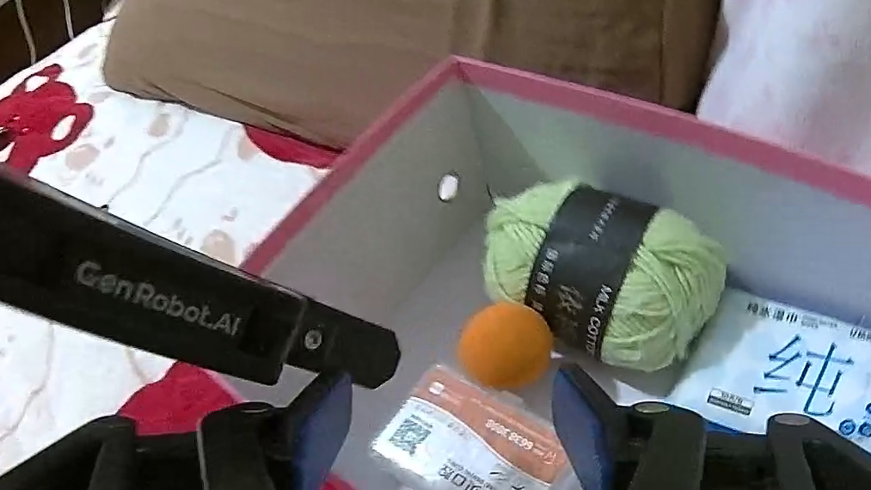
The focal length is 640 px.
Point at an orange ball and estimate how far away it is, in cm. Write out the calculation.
Position in the image: (506, 339)
Opposite edges: (460, 334), (550, 357)
Size in pixels = √((550 − 460)² + (357 − 334)²) = 93 px
Physical size ≈ 4.3 cm
Distance = focal length × physical size ÷ size in pixels = 640 × 4.3 ÷ 93 = 29.6 cm
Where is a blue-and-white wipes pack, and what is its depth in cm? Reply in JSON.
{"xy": [812, 370], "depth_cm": 25.4}
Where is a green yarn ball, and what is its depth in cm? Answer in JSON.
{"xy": [674, 278], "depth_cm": 26.5}
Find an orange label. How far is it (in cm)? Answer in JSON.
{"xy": [475, 468], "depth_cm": 25.7}
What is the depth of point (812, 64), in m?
0.24
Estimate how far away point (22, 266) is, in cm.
7.7
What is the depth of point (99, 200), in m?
0.51
